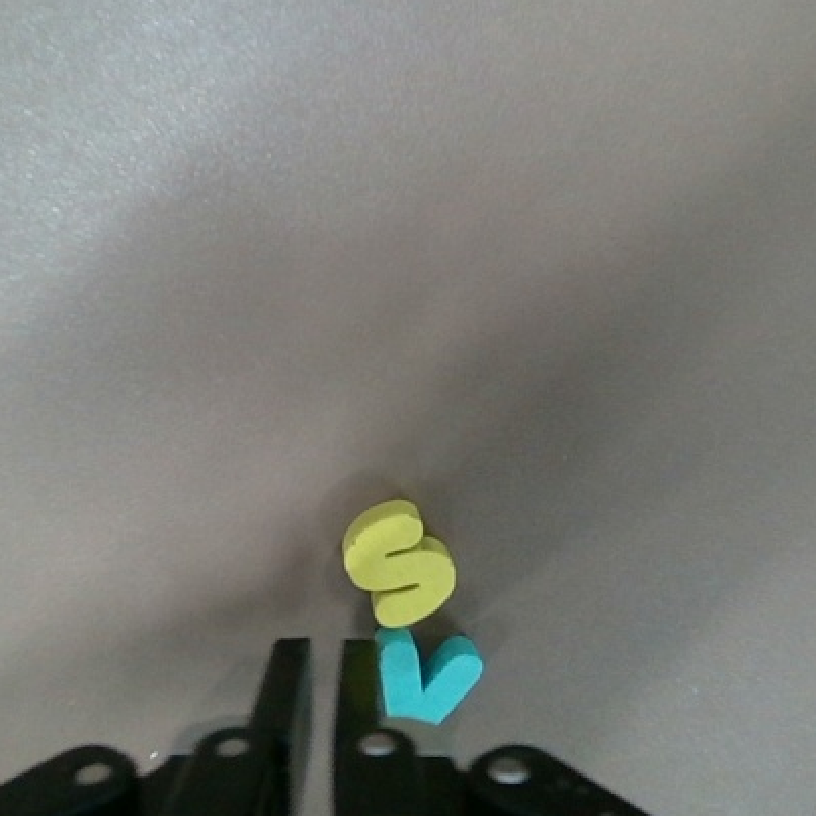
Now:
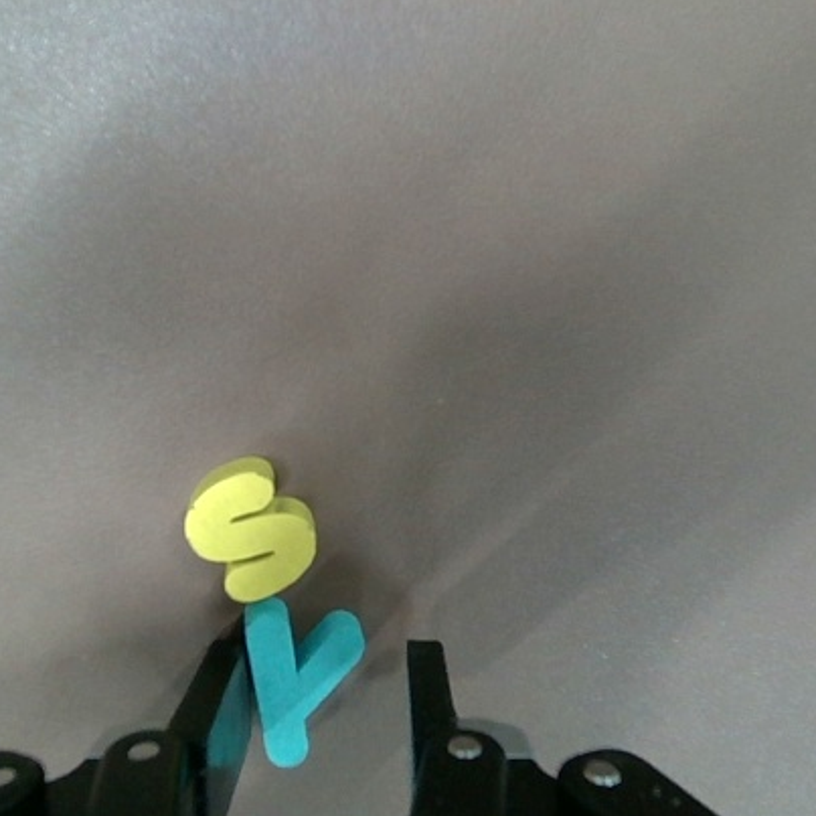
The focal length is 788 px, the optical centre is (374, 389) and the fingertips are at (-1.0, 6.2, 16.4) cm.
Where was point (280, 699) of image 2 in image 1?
[408, 714]
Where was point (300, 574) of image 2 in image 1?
[440, 604]
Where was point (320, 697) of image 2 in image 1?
[443, 714]
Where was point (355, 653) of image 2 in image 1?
[473, 675]
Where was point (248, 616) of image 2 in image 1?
[381, 639]
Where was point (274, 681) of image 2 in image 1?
[404, 698]
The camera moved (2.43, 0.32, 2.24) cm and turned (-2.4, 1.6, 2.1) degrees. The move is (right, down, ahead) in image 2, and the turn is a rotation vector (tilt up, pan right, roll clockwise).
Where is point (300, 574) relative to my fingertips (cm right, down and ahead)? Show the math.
In image 1: (440, 604)
Lens distortion: small
Corrected for the turn = (440, 604) rotated by (2.4, -1.6, -2.1) degrees = (424, 566)
Shift in x = 424 - 300 = 124 px
Pixels from centre = 424 - 374 = 50 px
Depth = (focal length × move right - pixels from centre × move ahead) / shift = (788 × 2.43 - 50 × 2.24) / 124 = (1914.84 - 112) / 124 = 1802.84 / 124 = 14.5 cm
Right of the camera = (x - centre x) × depth / focal length = (300 - 374) × 14.5 / 788 = -1.4 cm
Down from the camera = (y - centre y) × depth / focal length = (574 - 389) × 14.5 / 788 = 3.4 cm
Offset = (right, down, depth) - fingertips = (-1.4, 3.4, 14.5) - (-1.0, 6.2, 16.4) = (-0.4, -2.8, -1.9) cm
Between the fingers? no
